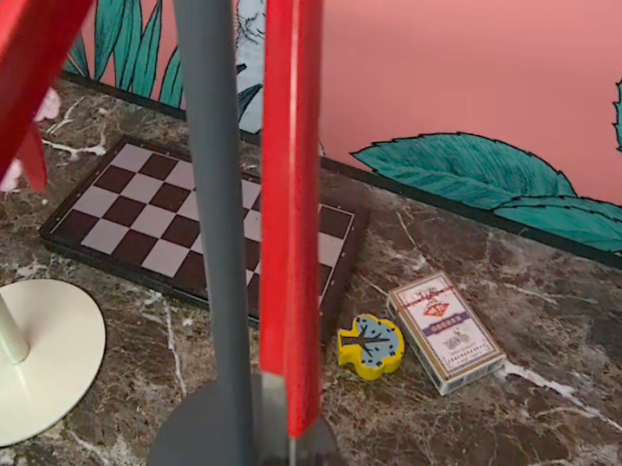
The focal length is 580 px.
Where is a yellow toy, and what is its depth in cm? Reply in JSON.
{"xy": [366, 346], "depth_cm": 48.6}
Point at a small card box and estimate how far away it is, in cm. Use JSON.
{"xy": [459, 352], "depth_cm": 48.0}
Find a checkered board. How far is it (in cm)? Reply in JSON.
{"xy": [124, 223], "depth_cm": 55.0}
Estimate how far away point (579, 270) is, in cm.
56.8
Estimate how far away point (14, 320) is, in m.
0.457
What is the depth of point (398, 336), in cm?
49.4
